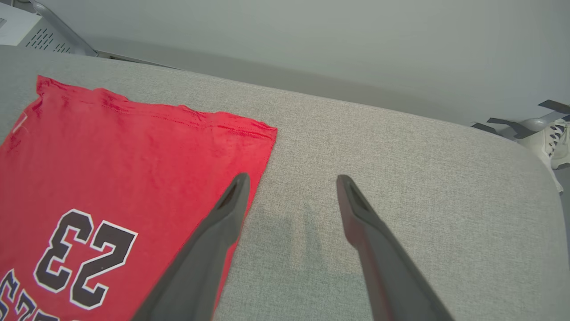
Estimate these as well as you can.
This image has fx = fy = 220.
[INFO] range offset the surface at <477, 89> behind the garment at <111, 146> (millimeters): 122
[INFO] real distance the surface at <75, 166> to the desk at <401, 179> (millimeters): 376
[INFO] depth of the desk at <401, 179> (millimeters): 248
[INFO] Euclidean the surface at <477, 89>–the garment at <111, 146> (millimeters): 572
